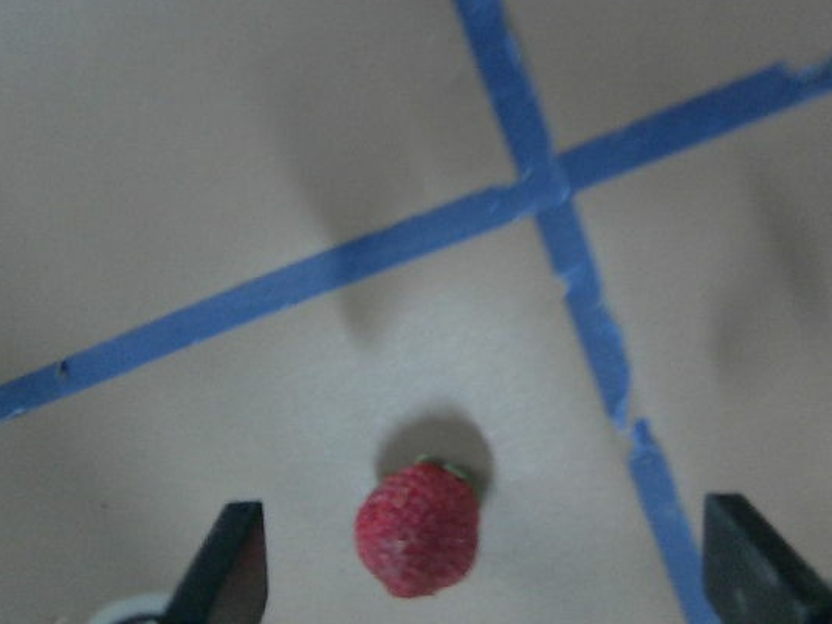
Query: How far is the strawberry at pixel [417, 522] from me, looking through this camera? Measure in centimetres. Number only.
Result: 17.0
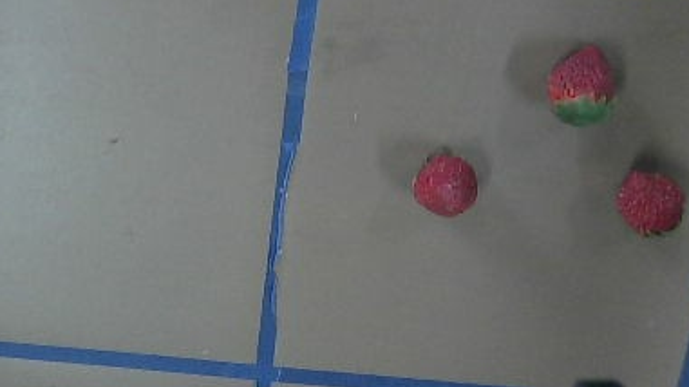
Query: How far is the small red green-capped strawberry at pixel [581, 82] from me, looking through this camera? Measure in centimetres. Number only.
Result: 40.0
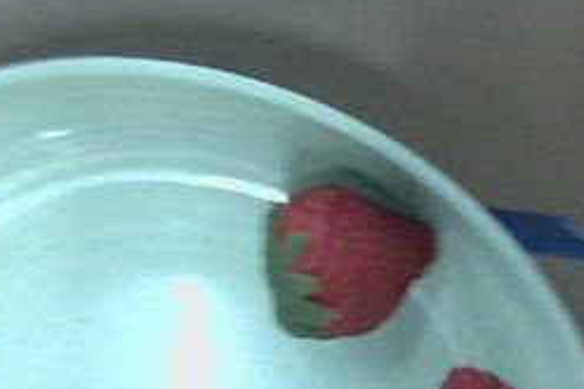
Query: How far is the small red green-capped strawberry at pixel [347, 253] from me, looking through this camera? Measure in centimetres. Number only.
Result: 21.4
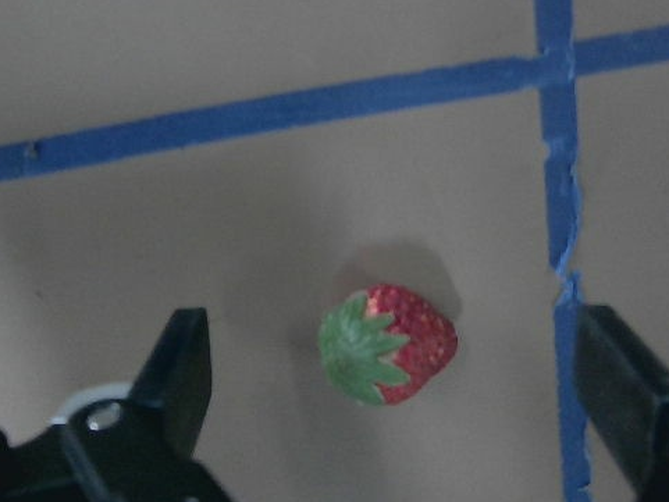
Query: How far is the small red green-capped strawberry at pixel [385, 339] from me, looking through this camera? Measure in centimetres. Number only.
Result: 17.6
